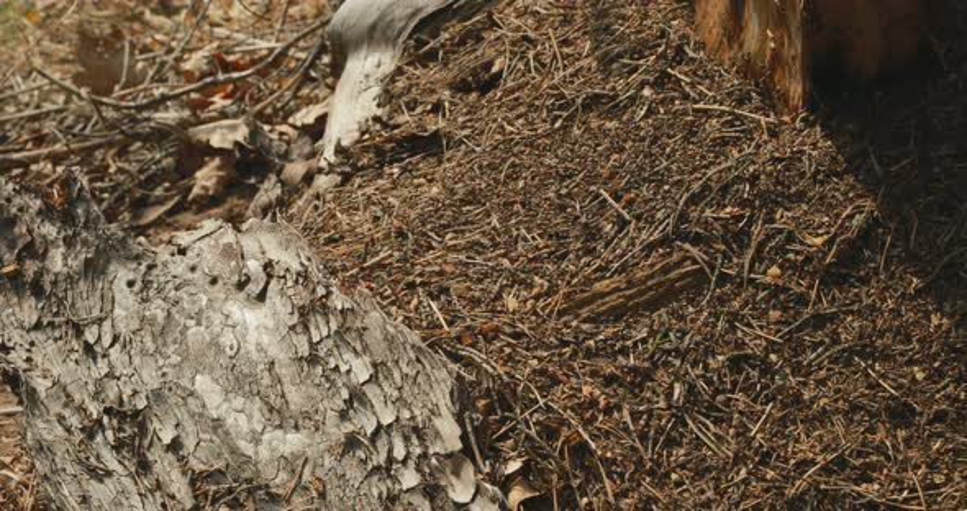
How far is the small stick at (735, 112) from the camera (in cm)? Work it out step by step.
Edges: (690, 104), (781, 120)
True span: about 27.5 cm
Span in the image = sqrt((781 - 690)^2 + (120 - 104)^2) = 92 px
Focal length: about 1100 px
Depth = focal length * true span / span in the image = 1100 * 27.5 / 92 = 328.8 cm
